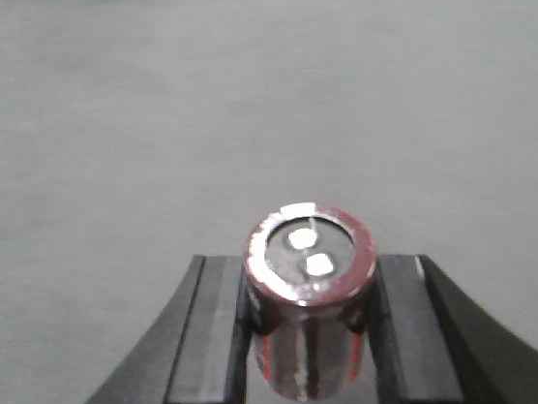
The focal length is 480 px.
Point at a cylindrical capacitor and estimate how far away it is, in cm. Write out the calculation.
Pixel: (311, 256)
Edges: (249, 292), (363, 310)
Apparent span = √((363 - 249)² + (310 - 292)²) = 115 px
Physical span ≈ 2.5 cm
Distance = focal length × physical span / apparent span = 480 × 2.5 / 115 = 10.4 cm
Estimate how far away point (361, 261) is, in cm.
10.5
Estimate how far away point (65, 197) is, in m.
0.548
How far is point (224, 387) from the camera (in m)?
0.078
